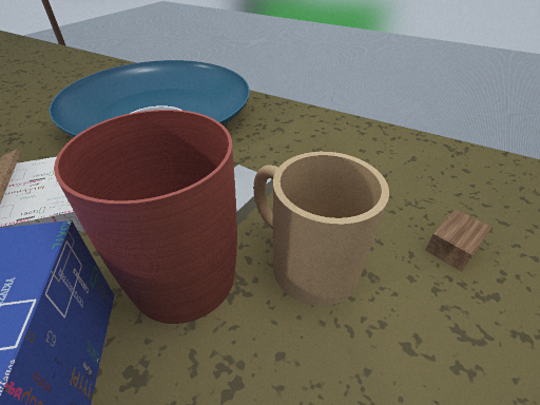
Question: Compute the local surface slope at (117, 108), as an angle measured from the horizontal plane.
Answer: Approx. 0°

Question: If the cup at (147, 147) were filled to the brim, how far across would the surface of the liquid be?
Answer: Approx. 9 cm

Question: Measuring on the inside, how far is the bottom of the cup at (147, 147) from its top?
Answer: Approx. 11 cm

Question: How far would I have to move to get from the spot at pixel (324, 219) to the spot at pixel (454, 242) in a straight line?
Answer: Approx. 14 cm

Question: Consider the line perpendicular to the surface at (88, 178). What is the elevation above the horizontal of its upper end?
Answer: Approx. 0°

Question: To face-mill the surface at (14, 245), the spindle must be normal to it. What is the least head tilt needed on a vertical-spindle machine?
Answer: Approx. 0°

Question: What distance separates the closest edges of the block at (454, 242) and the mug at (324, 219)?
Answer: Approx. 6 cm

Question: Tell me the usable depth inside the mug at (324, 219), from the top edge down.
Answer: Approx. 8 cm

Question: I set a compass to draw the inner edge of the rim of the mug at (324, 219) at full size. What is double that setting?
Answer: Approx. 6 cm

